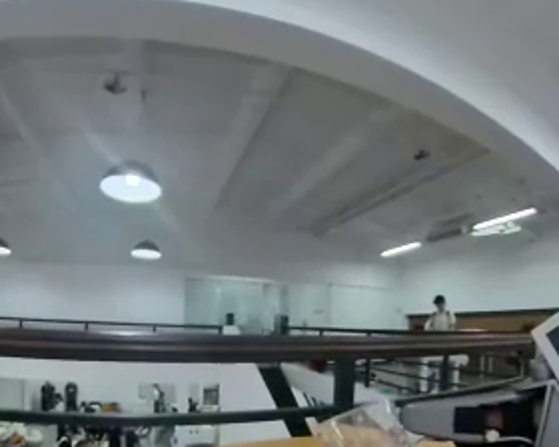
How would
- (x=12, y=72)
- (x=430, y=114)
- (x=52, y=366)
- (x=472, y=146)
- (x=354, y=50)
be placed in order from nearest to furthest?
(x=354, y=50), (x=430, y=114), (x=12, y=72), (x=472, y=146), (x=52, y=366)

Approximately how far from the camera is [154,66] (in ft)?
9.131

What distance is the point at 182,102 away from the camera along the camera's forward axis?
3.311 m

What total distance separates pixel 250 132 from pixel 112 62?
71.05 inches

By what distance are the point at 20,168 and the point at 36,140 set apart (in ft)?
2.948

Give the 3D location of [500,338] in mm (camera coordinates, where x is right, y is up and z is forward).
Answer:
(1015, -450, 1194)

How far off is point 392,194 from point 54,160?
5.322m

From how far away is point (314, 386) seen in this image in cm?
485.3

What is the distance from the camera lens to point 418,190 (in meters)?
5.149

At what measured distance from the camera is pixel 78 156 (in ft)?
12.492

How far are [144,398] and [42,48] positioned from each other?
646.0 cm

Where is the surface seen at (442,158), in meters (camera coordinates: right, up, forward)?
(2.323, 0.991, 4.355)

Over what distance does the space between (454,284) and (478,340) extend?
5.935 meters

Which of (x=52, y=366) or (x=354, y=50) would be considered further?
(x=52, y=366)

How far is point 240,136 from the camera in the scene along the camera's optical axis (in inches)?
156.53

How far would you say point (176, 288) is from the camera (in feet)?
18.653

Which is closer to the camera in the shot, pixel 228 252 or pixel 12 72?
pixel 12 72

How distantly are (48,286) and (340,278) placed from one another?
622.4cm

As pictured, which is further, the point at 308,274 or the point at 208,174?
the point at 308,274

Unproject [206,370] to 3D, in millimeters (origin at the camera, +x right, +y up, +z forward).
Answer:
(-1520, -3146, 5864)

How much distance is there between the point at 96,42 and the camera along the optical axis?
2.347 metres

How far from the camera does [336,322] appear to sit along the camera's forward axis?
6.579 m

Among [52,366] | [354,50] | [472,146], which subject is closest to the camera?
[354,50]
